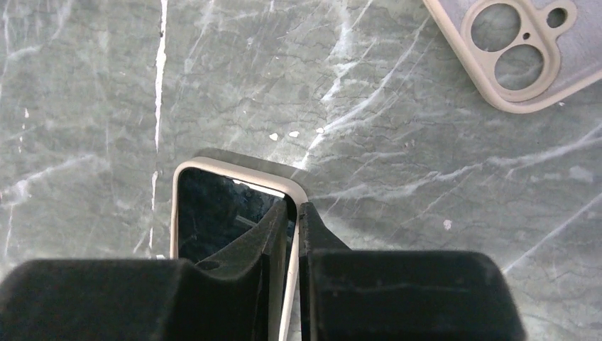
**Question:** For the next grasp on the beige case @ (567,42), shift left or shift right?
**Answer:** right

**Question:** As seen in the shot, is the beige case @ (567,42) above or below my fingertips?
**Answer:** above

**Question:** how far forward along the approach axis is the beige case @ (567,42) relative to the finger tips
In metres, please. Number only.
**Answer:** 0.023

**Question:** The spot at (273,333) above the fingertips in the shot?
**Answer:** no

